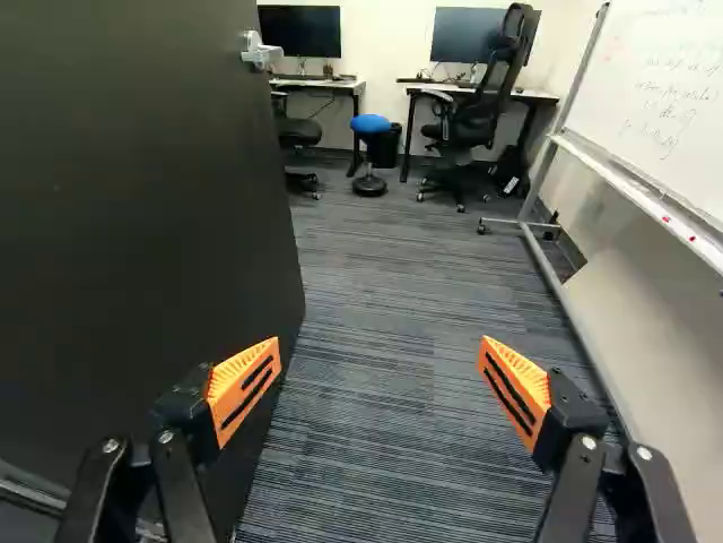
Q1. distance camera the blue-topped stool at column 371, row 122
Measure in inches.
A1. 81.0

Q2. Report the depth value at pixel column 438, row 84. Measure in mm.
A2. 2409

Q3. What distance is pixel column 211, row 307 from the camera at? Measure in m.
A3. 0.542

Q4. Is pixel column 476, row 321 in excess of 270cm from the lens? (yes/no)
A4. No

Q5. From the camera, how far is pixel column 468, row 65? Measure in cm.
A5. 245.2

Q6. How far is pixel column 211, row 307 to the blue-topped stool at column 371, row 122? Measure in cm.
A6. 200.8

